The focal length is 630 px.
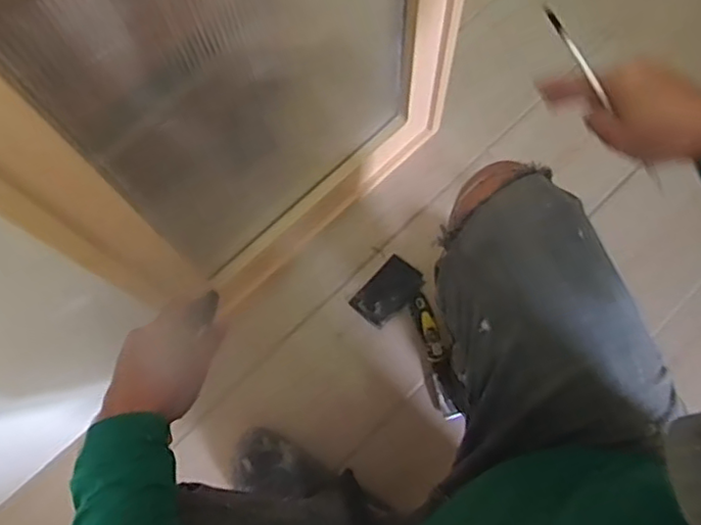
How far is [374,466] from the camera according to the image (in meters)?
0.922

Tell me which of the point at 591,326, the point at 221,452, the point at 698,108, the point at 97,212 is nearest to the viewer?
the point at 698,108

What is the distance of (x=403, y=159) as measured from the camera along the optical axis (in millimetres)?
1056

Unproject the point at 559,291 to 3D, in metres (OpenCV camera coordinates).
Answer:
(0.169, 0.024, 0.509)

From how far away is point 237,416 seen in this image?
0.955 meters

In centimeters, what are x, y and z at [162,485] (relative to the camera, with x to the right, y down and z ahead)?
(-14.8, 17.6, 49.5)

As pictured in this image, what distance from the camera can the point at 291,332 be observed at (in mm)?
986

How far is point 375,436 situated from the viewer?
0.934 m

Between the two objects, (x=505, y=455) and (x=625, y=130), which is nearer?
(x=625, y=130)

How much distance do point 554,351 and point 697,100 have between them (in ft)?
0.715

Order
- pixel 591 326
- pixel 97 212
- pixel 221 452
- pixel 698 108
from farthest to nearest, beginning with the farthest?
pixel 221 452, pixel 97 212, pixel 591 326, pixel 698 108

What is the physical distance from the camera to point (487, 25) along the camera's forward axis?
115.7 cm

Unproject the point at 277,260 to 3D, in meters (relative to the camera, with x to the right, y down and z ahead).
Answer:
(-0.117, -0.002, 1.010)

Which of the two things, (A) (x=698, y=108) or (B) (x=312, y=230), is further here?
(B) (x=312, y=230)

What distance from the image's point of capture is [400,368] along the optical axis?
3.171 feet

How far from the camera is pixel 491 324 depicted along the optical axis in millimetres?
545

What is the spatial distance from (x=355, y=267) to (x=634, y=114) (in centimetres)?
58.8

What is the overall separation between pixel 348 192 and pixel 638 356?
600 mm

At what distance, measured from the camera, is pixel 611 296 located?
531mm

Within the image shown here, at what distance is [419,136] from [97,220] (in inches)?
24.71

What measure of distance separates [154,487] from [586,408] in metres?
0.354

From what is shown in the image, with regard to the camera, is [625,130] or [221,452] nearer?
[625,130]

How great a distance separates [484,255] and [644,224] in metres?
0.563
